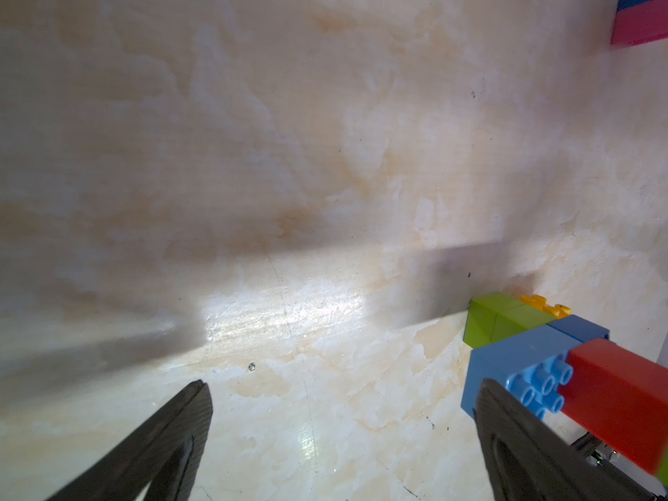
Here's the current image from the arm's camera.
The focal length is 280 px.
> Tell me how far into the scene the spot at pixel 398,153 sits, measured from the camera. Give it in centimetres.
about 13.2 centimetres
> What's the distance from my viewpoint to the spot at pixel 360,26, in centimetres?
about 10.8 centimetres
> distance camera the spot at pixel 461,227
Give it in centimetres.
about 16.5 centimetres
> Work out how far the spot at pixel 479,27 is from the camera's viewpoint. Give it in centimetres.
about 13.4 centimetres
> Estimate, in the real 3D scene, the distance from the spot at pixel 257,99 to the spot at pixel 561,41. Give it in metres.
about 0.190 metres
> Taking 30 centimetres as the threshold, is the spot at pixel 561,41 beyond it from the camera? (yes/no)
no
